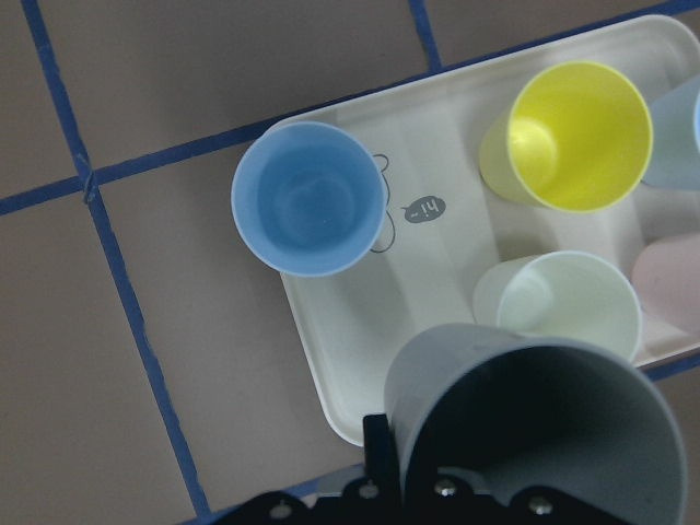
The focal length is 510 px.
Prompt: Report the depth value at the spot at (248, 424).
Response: The z-distance from the camera to the spot at (248, 424) is 0.336m.

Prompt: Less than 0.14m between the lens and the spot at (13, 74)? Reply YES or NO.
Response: NO.

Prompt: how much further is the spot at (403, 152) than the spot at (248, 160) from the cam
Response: The distance from the camera to the spot at (403, 152) exceeds that to the spot at (248, 160) by 0.082m.

